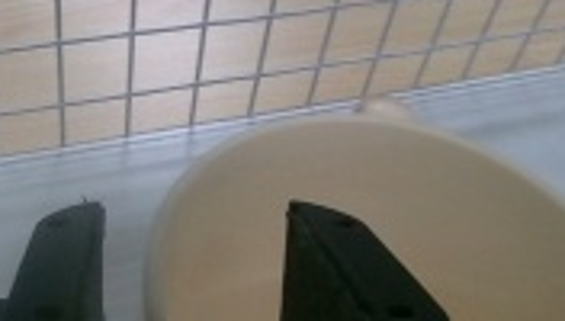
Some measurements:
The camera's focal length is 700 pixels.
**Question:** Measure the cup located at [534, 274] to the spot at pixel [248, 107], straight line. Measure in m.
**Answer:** About 0.167 metres.

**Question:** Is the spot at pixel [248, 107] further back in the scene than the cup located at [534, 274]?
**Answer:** yes

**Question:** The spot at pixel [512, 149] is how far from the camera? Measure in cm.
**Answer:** I'd say 29.9 centimetres.

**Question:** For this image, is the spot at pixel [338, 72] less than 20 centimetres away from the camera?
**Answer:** no

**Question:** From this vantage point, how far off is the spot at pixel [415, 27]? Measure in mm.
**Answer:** I'd estimate 373 millimetres.

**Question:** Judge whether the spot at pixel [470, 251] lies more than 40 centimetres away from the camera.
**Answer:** no

